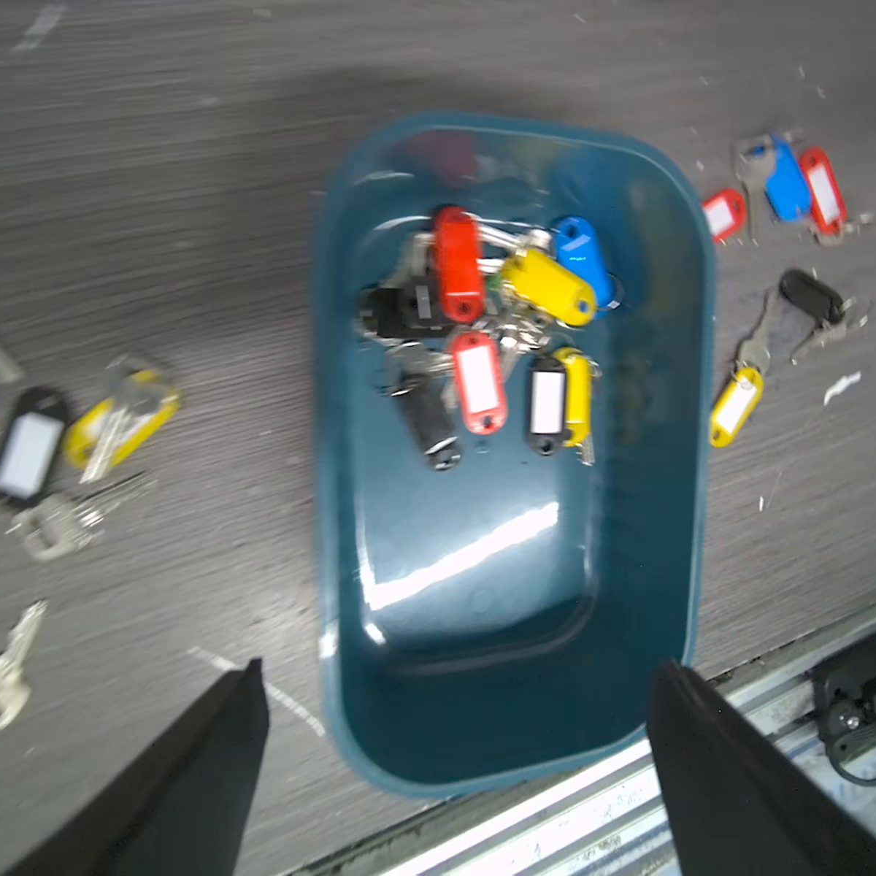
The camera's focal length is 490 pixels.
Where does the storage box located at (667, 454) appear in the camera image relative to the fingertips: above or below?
In the camera image, the storage box located at (667, 454) is above the fingertips.
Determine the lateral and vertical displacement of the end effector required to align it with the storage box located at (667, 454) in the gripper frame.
The gripper should go 10.2 centimeters right and 2.6 centimeters down.
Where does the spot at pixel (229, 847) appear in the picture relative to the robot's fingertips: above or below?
The spot at pixel (229, 847) appears below the robot's fingertips in the picture.
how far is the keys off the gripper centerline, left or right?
1.4 centimeters right, roughly.
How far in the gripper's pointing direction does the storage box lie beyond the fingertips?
13.4 centimeters forward.
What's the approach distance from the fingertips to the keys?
16.2 centimeters from the fingertips.
